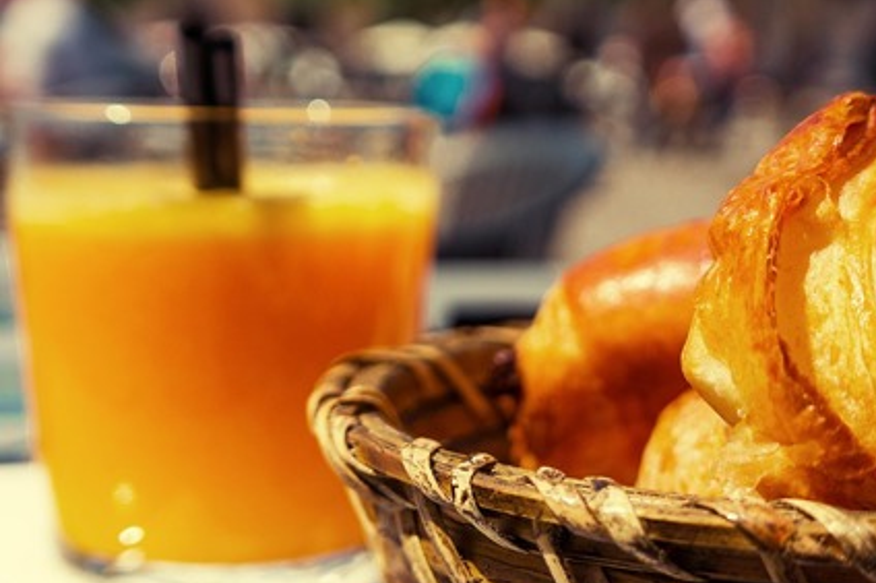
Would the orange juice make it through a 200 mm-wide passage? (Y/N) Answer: Y
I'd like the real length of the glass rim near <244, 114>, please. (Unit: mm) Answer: Approximately 90 mm
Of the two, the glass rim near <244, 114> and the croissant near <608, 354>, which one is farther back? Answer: The glass rim
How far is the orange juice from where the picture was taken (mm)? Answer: Approximately 414 mm
